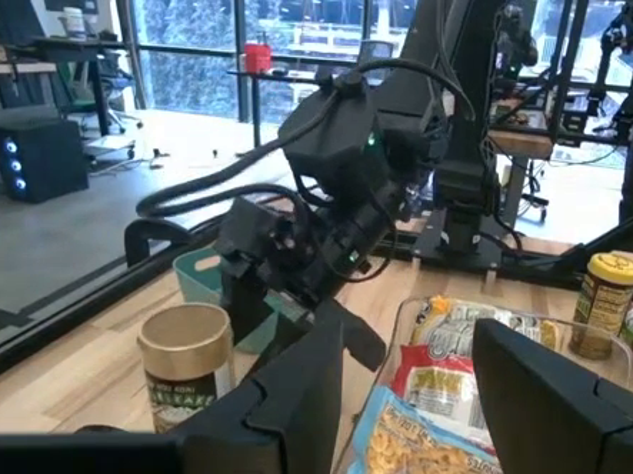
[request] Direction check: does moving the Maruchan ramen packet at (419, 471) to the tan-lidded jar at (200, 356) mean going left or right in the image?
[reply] left
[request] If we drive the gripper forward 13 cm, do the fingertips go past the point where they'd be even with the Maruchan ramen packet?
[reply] yes
